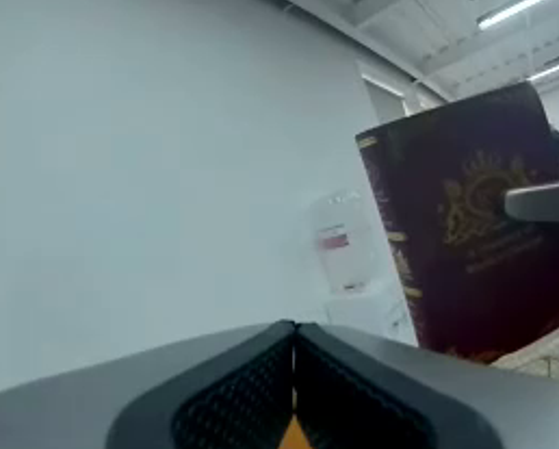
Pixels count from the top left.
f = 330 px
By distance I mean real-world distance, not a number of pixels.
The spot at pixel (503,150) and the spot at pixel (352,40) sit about 3.027 metres from each other.
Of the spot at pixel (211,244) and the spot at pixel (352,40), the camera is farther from the spot at pixel (352,40).
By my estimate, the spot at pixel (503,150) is 0.233 metres from the camera.
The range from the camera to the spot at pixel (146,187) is 1.094 metres.
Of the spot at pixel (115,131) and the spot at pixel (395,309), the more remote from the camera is the spot at pixel (395,309).
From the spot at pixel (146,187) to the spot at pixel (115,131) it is 0.227 metres.
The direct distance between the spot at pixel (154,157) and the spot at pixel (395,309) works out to 1.225 metres.
